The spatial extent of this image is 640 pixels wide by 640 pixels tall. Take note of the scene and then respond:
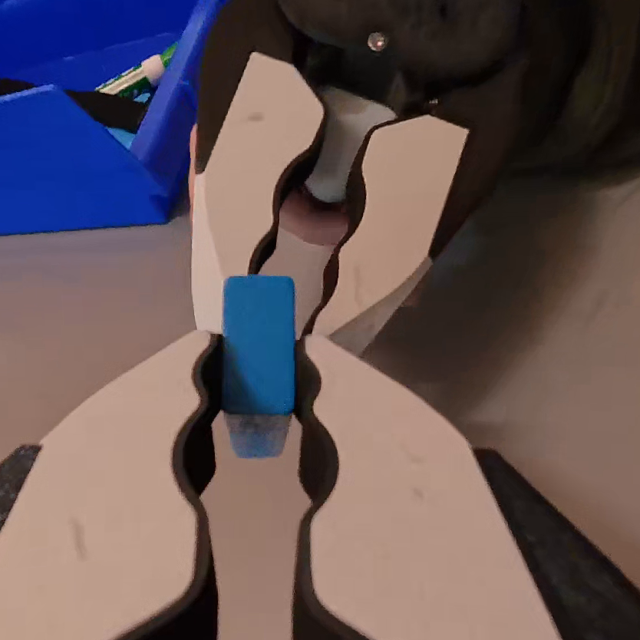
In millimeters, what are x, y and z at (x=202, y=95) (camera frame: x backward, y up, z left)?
(-184, 63, 35)

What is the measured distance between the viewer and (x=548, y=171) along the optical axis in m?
0.298

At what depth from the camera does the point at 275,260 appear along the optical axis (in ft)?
1.060

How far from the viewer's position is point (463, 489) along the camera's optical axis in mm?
86

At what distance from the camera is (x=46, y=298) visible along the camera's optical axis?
1.189 feet

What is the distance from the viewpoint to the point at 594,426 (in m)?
0.228

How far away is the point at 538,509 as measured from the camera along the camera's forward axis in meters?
0.085

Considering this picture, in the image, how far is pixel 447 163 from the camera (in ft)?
0.619

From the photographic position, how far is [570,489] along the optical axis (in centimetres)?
21.8

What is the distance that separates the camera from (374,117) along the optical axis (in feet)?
0.687
